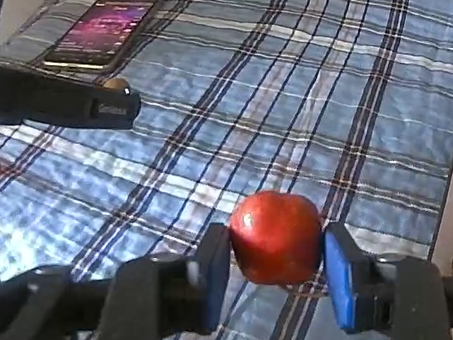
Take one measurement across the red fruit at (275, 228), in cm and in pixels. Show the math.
True span ~ 2.5 cm
Edges: (275, 191), (275, 284)
Span in pixels = 284 - 191 = 93 px
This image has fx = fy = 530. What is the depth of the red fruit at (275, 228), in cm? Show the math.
Depth = focal length * true span / span in pixels = 530 * 2.5 / 93 = 14.2 cm
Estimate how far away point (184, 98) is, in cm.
43.1
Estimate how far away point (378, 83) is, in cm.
44.3
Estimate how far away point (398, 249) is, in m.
0.304
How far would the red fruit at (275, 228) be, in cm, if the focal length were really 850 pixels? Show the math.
Depth = focal length * true span / span in pixels = 850 * 2.5 / 93 = 22.8 cm
